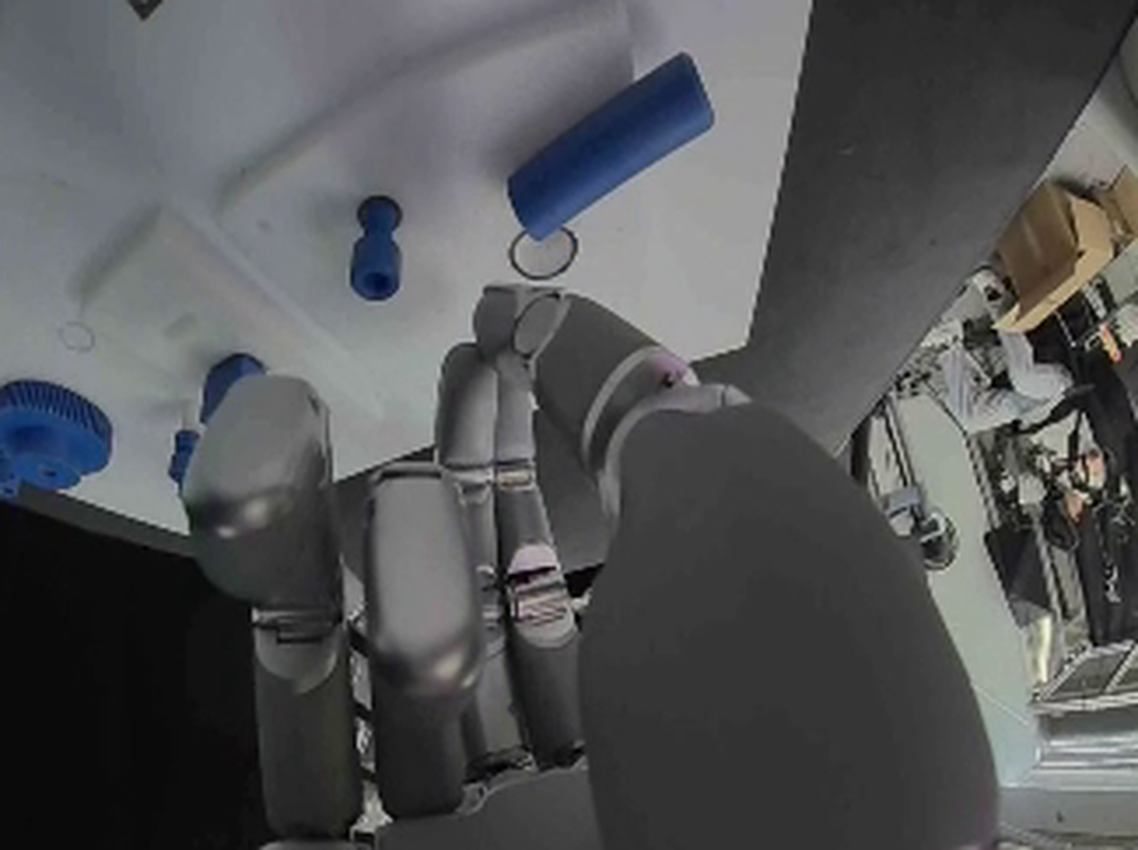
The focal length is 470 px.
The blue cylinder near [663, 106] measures 1.6 cm across.
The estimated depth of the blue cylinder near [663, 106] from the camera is 9.3 cm.
